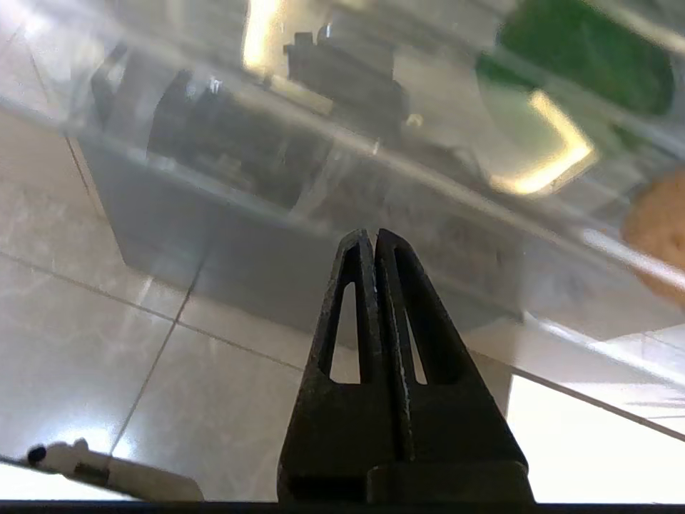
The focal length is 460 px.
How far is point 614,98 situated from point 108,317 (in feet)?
3.103

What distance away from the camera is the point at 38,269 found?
3.076 ft

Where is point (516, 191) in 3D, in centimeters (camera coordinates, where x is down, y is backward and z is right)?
(-5.8, -41.6, 15.6)

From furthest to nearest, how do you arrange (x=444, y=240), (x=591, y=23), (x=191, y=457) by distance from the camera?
(x=191, y=457)
(x=444, y=240)
(x=591, y=23)

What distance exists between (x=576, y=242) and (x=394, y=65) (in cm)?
26.5

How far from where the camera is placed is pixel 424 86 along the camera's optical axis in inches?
13.27

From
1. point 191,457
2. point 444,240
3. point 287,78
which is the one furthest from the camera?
point 191,457

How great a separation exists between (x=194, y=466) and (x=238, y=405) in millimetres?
138

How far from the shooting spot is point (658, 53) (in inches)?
10.70

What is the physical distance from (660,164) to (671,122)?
4.3cm

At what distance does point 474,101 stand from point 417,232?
0.651 ft

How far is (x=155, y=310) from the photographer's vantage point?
97.8 cm

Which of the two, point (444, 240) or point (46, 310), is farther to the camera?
point (46, 310)

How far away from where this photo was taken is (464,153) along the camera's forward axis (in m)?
0.389

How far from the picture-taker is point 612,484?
1.135 meters

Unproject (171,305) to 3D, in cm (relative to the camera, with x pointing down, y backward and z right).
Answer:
(10.4, -99.0, -36.4)

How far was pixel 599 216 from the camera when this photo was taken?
41.6 centimetres

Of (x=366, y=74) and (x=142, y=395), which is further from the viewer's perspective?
(x=142, y=395)

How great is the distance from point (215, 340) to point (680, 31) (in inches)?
36.21

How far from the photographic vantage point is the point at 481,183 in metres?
0.418

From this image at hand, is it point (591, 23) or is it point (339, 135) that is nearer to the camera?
point (591, 23)

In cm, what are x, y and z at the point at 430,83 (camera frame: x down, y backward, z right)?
(-12.3, -33.3, 6.3)

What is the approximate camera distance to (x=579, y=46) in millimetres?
280
